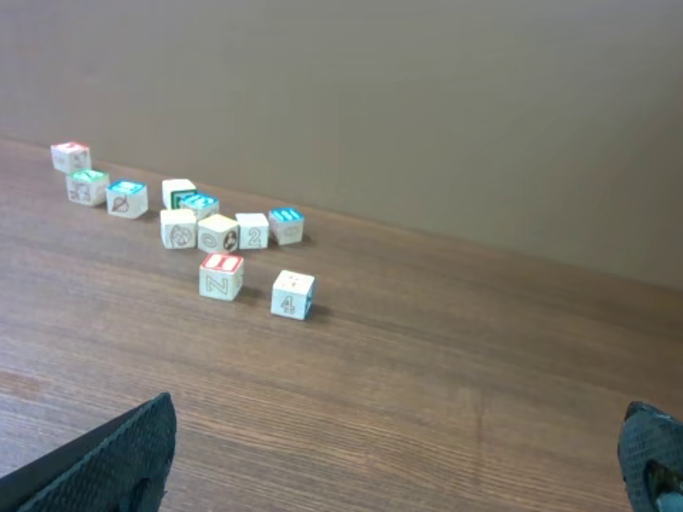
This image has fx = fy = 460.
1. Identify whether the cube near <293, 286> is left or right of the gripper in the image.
left
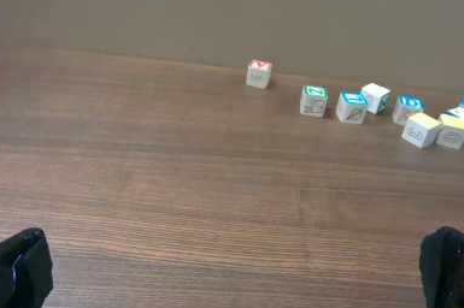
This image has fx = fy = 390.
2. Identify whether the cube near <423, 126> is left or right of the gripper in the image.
right
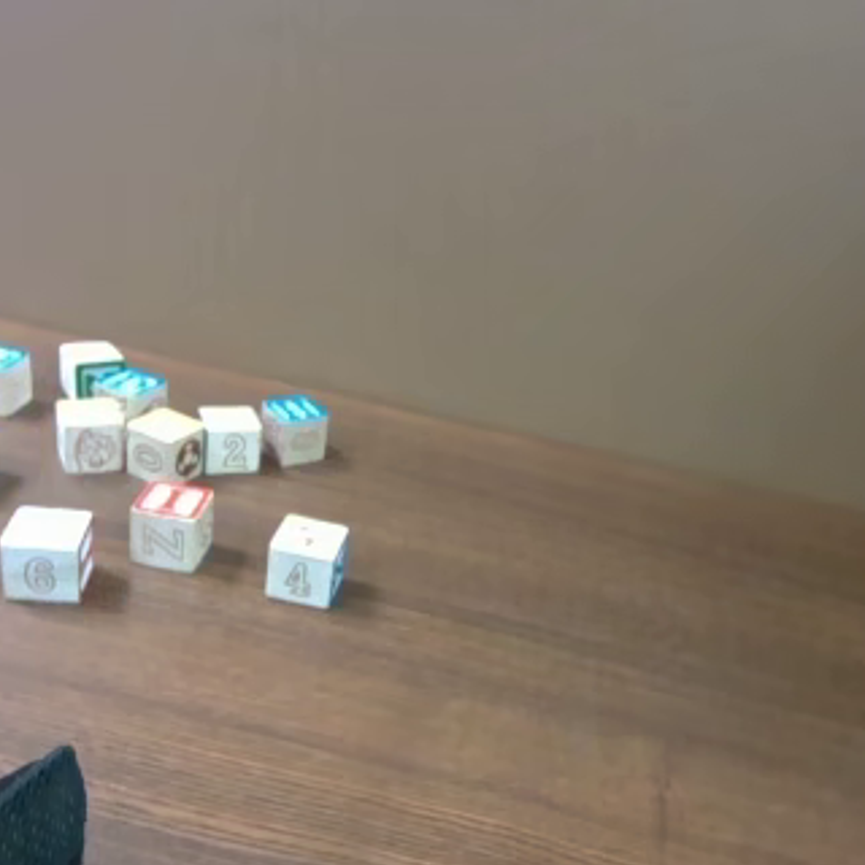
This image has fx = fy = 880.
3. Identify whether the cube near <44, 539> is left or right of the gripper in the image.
left
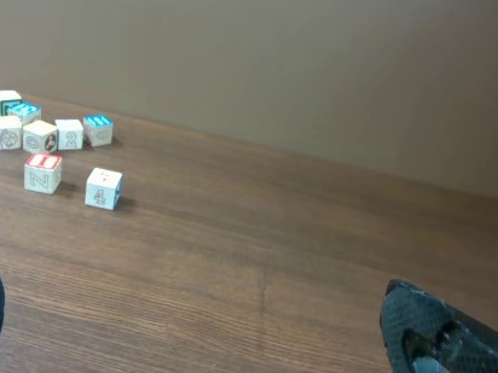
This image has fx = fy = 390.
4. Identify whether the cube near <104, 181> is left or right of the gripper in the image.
left
